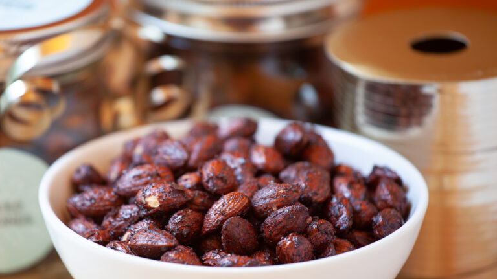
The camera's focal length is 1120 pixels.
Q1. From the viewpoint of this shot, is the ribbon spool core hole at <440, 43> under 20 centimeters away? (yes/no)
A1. No

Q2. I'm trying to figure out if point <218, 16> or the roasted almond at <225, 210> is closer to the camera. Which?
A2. The nearer one is the roasted almond at <225, 210>.

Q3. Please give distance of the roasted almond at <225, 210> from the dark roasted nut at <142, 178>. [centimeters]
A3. My estimate is 3.3 centimeters.

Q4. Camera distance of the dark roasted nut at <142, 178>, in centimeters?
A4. Looks like 35.7 centimeters.

